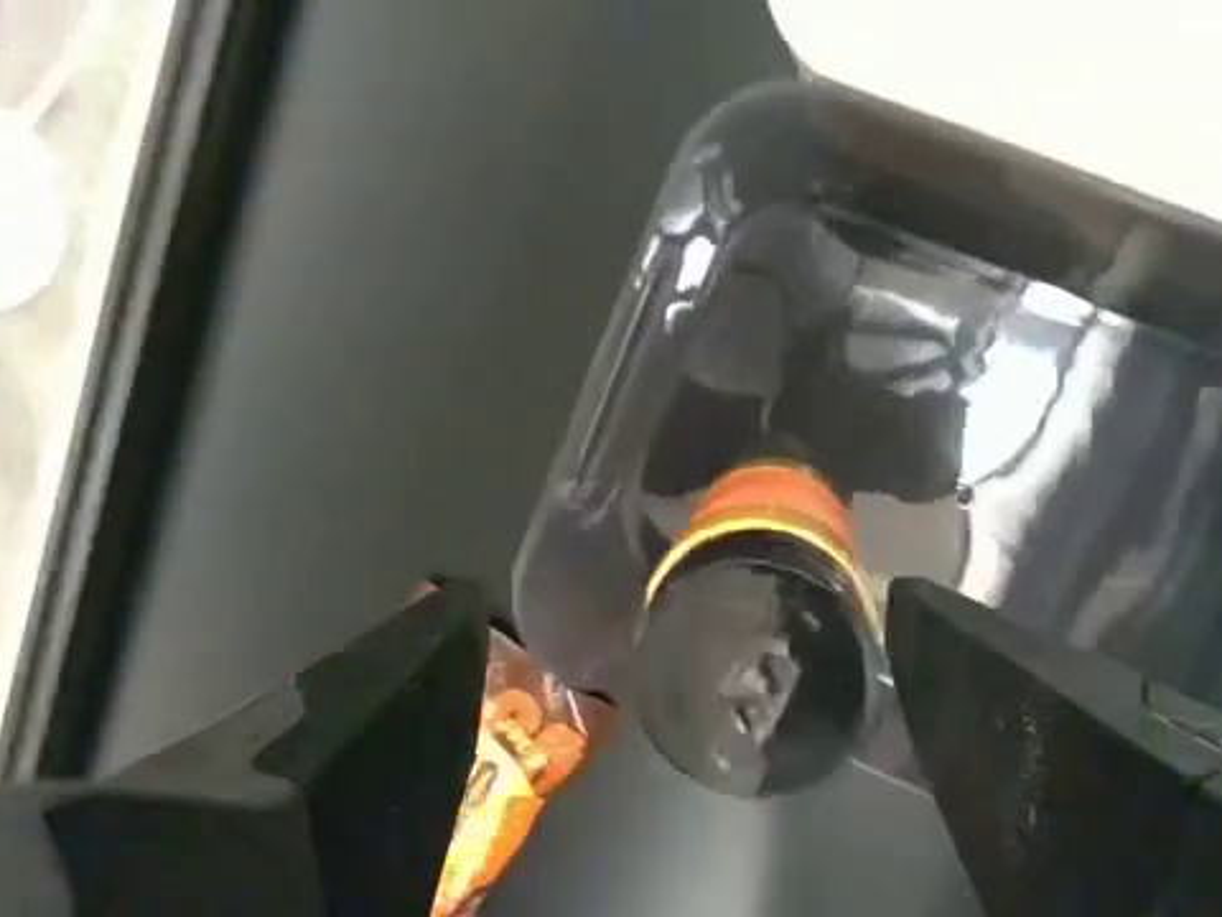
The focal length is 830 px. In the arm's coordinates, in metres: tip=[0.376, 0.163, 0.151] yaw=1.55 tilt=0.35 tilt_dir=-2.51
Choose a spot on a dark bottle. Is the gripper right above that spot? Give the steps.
Dark bottle: at (749, 635)
Going straight down, the gripper lands at: (715, 564)
Gap right in the picture ≈ 0.005 m
Gap up in the picture ≈ -0.012 m
Picture right, in the arm's axes = (cos(yaw), sin(yaw)) = (cos(1.55), sin(1.55)) = (0.021, 1.000)
Picture up, in the arm's axes = (-sin(yaw), cos(yaw)) = (-1.000, 0.021)
Move = gap right × picture right + gap up × picture up = 0.005 × (0.021, 1.000) + (-0.012) × (-1.000, 0.021) = (0.012, 0.005) m
Target = tip + move = (0.376, 0.163) + (0.012, 0.005) = (0.388, 0.168) m
Distance to move = √(0.012² + 0.005²) = 0.013 m
Lined up (within 0.02 m)? 0.013 < 0.02, so yes
